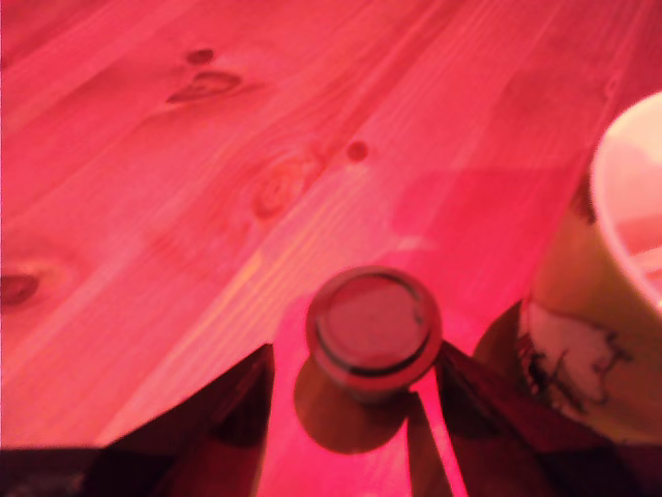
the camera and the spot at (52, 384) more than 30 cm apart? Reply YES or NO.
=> NO.
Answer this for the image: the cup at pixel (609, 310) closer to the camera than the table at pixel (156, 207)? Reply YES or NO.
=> YES.
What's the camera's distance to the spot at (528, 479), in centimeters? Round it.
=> It's 8 cm away.
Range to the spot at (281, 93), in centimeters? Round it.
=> The depth is 24 cm.
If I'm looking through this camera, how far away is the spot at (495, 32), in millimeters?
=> That's 264 mm.
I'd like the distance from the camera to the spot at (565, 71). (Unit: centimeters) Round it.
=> Maybe 24 cm.
